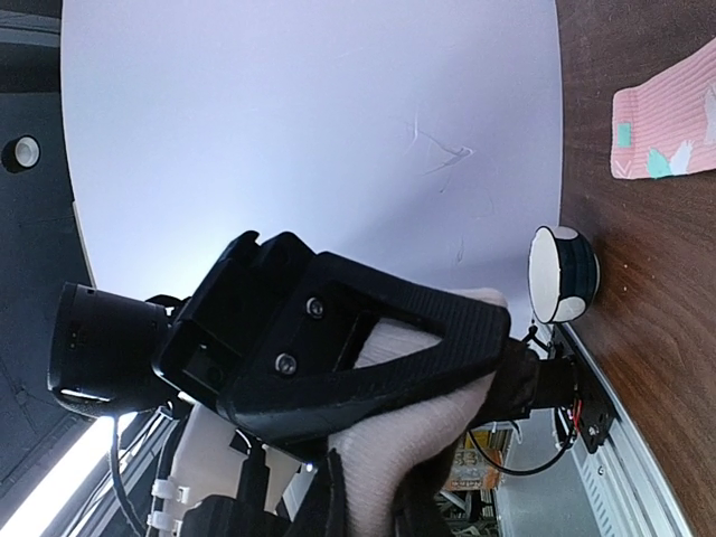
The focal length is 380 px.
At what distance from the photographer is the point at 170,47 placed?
529mm

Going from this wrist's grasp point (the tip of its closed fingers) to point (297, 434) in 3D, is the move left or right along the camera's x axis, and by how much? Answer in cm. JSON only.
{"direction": "left", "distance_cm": 2.0}

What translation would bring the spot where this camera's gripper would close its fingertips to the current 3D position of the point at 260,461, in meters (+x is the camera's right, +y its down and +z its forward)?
(-0.038, 0.014, 0.026)

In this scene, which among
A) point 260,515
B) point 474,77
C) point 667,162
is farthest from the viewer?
point 474,77

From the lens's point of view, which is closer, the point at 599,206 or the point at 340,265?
the point at 340,265

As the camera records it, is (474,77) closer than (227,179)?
Yes

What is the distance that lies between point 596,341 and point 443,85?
407 mm

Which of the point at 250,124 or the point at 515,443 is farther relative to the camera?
the point at 515,443

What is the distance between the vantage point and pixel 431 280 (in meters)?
0.627

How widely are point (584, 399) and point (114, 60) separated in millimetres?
928

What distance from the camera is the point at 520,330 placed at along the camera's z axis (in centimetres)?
64.1

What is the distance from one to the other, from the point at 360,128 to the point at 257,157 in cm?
17.4

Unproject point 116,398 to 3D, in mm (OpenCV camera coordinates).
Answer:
(-124, 67, 155)

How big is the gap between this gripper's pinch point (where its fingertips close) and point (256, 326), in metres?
0.061

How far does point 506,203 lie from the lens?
1.837ft

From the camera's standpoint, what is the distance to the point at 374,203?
591 mm

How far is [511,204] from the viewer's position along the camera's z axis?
55.9 cm

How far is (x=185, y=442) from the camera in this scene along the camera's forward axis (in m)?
0.112

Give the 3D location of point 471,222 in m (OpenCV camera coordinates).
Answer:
(0.170, -0.069, 0.581)

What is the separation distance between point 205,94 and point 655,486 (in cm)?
77.4

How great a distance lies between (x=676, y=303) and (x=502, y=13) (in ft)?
1.523

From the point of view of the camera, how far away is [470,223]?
581 mm

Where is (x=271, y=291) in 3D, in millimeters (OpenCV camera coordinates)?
(-32, 9, 129)

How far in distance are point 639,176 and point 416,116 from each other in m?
0.346

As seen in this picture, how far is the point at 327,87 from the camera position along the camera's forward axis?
0.534m

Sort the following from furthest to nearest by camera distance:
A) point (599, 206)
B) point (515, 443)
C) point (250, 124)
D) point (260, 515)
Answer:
1. point (515, 443)
2. point (250, 124)
3. point (599, 206)
4. point (260, 515)

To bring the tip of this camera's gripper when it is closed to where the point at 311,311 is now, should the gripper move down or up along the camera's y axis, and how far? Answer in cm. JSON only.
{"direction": "up", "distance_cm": 4.1}
